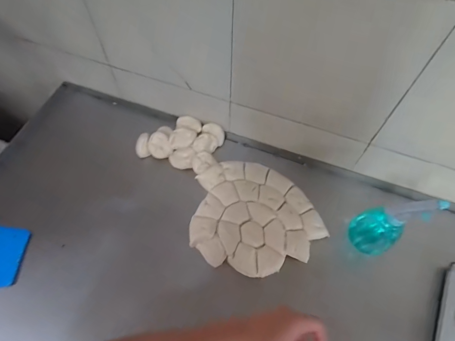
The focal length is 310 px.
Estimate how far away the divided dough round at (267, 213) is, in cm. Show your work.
Endpoints: (188, 232), (328, 232)
Real size ≈ 29.7 cm
Size in the image = 328 - 188 = 140 px
Distance from the camera = focal length × real size / size in the image = 310 × 29.7 / 140 = 65.8 cm
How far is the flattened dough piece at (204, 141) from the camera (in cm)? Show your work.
Endpoints: (191, 145), (218, 145)
Real size ≈ 6.4 cm
Size in the image = 218 - 191 = 27 px
Distance from the camera = focal length × real size / size in the image = 310 × 6.4 / 27 = 73.5 cm
